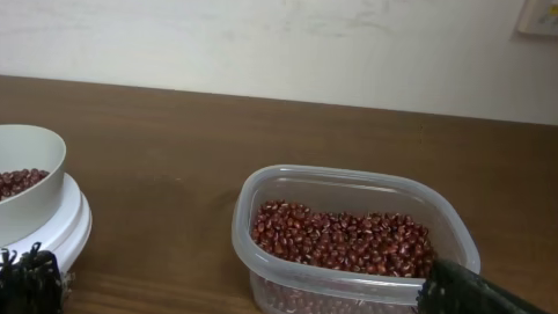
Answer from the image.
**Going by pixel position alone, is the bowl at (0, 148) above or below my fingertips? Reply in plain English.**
In the picture, the bowl at (0, 148) is above the fingertips.

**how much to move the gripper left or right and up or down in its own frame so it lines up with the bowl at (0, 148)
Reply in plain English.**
Move 21.7 cm left and 7.5 cm down.

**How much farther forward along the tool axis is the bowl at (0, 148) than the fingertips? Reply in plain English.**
Looks like 22.0 cm.

